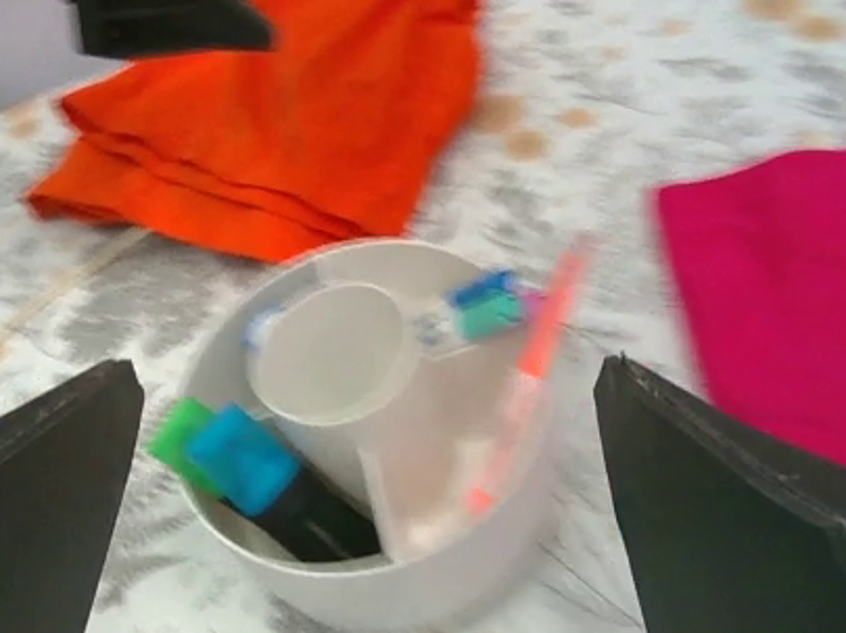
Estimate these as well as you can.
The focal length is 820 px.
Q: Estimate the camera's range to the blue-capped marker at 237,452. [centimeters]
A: 29.5 cm.
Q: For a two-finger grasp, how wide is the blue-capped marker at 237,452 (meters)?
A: 0.026 m.
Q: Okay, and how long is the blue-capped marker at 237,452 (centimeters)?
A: 7.5 cm.
